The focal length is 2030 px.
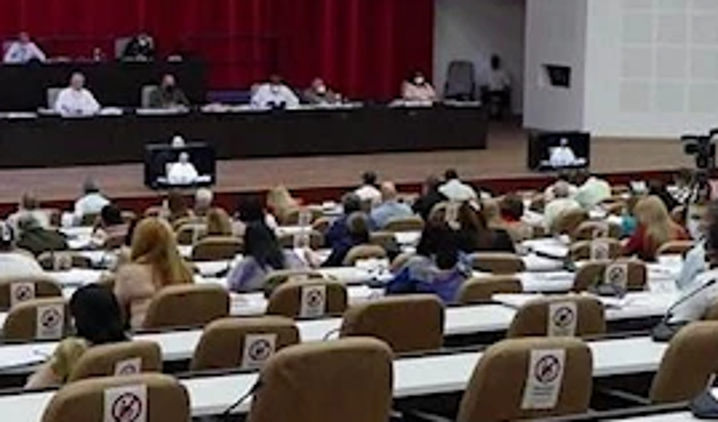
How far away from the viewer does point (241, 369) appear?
5585mm

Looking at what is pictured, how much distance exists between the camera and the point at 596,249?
10.2 meters

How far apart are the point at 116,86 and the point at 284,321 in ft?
47.5

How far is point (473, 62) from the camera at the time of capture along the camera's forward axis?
2507 cm

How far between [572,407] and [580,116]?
16961 mm

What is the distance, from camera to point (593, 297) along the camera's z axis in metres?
6.97

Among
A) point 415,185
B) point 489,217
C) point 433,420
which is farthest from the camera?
point 415,185

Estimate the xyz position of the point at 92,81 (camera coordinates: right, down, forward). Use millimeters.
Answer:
(-2677, -1298, 20293)

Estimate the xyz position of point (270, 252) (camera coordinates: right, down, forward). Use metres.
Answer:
(-0.38, 0.18, 8.87)

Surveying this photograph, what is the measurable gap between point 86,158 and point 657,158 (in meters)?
5.78

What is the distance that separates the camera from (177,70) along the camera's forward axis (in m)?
20.7

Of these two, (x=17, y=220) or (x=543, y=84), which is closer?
(x=17, y=220)

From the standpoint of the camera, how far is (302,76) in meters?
24.1

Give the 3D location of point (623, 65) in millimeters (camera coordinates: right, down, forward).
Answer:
(2895, -1592, 22116)

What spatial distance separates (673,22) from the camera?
72.7 ft

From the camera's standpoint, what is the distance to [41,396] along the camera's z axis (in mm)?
5030

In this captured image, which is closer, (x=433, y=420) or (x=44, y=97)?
(x=433, y=420)

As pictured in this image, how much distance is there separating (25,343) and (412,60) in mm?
18184

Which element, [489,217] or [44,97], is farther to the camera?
[44,97]

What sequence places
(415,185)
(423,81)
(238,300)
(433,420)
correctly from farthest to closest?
(423,81) → (415,185) → (238,300) → (433,420)

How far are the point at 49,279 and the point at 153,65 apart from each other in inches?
474

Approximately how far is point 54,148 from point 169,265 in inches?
440

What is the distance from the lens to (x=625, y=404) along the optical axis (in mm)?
5746
